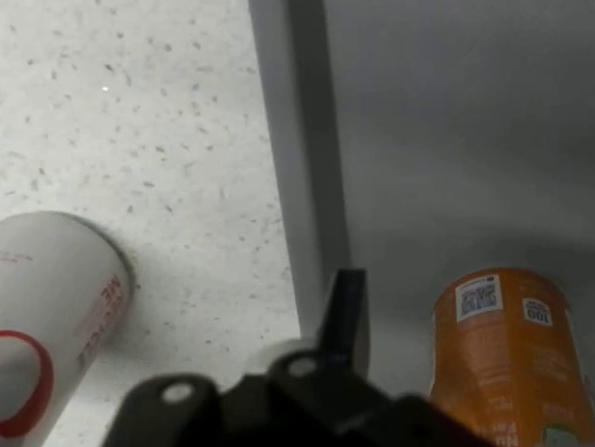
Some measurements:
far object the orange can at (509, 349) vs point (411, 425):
orange can at (509, 349)
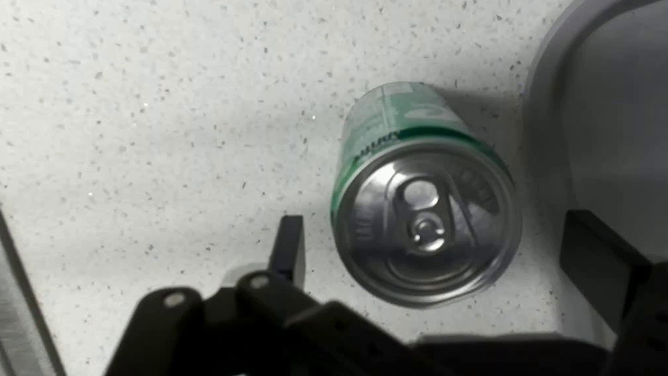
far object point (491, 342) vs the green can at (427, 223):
green can at (427, 223)
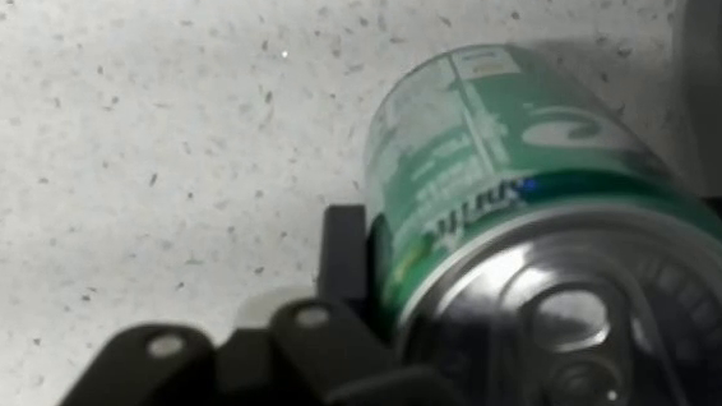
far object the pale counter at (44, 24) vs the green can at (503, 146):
pale counter
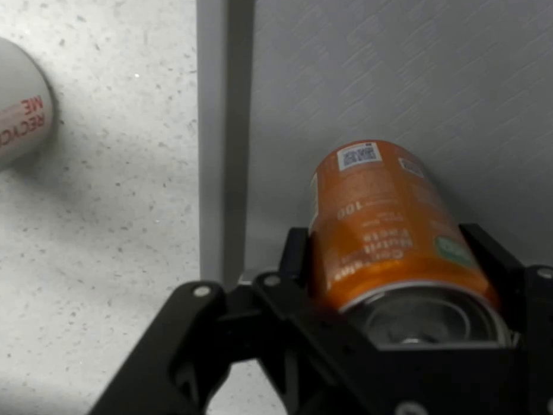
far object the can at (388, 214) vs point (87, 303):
point (87, 303)
